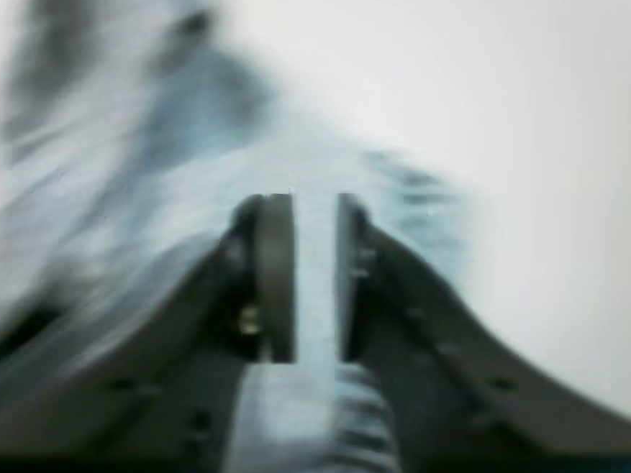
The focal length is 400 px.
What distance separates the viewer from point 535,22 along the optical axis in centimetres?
24.1

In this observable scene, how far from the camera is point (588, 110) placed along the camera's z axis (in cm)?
25.3

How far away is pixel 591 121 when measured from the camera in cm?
25.4

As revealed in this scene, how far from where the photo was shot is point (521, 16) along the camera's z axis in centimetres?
23.9

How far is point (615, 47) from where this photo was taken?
0.855ft

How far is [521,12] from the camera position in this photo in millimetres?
239

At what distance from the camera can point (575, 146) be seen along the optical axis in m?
0.250

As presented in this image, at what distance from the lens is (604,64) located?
0.257 metres
